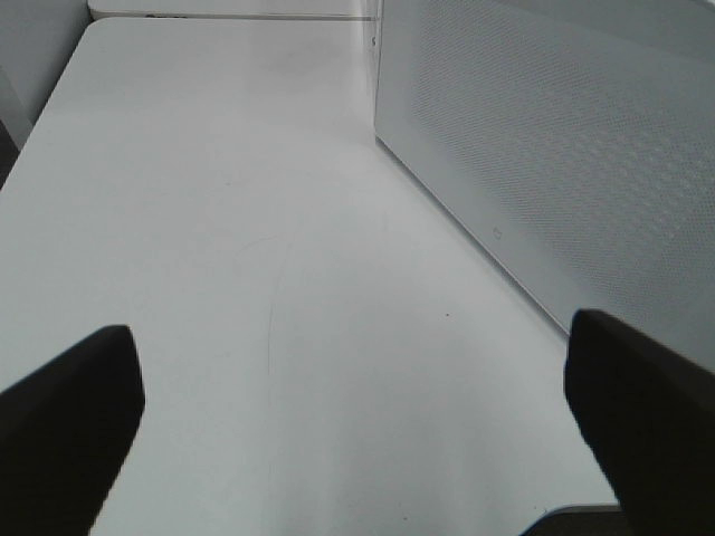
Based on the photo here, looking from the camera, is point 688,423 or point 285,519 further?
point 285,519

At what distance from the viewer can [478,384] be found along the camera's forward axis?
39.1cm

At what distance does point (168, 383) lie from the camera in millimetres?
387

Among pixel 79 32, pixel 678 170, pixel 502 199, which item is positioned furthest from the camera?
pixel 79 32

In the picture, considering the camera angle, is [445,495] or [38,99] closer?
[445,495]

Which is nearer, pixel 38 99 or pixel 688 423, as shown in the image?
pixel 688 423

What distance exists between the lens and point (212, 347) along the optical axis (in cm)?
40.6

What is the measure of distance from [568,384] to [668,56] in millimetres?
217

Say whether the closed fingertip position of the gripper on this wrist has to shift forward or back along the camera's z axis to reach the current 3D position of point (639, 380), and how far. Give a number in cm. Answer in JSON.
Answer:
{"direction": "back", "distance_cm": 2.4}

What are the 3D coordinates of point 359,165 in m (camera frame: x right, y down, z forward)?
(0.004, -0.077, 0.542)

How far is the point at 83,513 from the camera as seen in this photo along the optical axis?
0.097 m

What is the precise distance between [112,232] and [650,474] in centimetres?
46.7

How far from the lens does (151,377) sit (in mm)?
389

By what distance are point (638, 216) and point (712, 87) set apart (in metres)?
0.083

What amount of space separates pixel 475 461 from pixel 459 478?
1.5 centimetres

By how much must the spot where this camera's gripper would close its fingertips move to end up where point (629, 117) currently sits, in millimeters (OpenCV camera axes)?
(148, -100, 180)

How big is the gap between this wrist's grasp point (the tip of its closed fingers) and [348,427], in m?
0.264

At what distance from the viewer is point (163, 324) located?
41.9 centimetres

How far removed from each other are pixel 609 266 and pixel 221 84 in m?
0.463

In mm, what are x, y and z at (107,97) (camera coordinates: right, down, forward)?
(-272, -160, 610)

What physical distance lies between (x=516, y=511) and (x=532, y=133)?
0.239 m

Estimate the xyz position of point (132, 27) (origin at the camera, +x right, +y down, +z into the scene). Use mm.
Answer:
(-284, -276, 710)

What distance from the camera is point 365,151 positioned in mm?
556

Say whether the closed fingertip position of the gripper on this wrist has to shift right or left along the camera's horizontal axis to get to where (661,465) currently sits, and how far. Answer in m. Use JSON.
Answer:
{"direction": "right", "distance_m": 0.050}

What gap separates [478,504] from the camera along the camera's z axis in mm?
339

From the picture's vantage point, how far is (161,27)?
71.3 cm

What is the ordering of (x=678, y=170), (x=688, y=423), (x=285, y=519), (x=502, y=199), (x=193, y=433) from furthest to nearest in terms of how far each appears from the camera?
(x=502, y=199) > (x=193, y=433) > (x=285, y=519) > (x=678, y=170) > (x=688, y=423)
